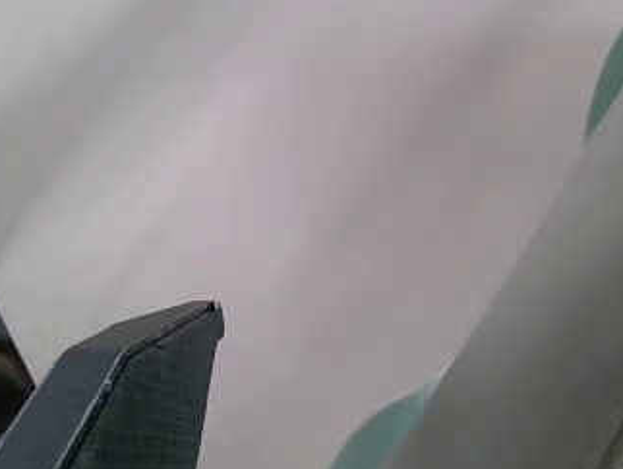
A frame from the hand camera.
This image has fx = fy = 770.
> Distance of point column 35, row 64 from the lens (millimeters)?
Its depth is about 392 mm.
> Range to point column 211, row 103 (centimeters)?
33.7 cm, roughly.
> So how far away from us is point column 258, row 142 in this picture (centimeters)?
Its depth is about 32.1 cm.
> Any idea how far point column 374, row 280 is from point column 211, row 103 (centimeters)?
About 11.1 cm.
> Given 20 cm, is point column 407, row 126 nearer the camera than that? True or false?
False.
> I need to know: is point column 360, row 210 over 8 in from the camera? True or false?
True.
